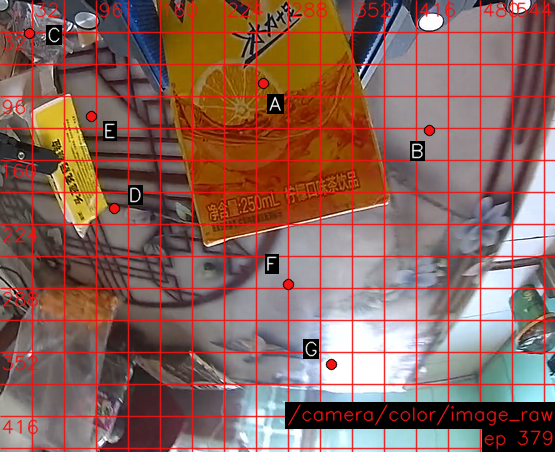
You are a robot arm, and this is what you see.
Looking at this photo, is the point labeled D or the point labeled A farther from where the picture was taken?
point labeled D

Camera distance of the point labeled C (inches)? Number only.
6.8

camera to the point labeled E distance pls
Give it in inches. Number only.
9.5

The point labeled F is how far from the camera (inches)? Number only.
13.7

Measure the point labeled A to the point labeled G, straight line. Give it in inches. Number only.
18.3

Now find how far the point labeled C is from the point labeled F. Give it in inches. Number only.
13.6

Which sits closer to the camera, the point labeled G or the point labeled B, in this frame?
point labeled B

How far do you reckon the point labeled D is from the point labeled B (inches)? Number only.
11.9

